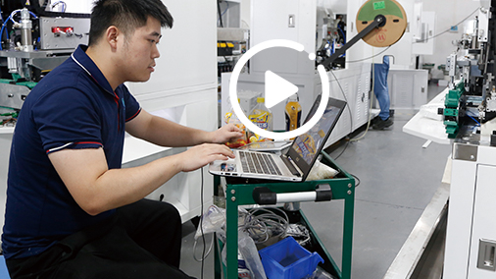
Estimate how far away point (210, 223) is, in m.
1.790
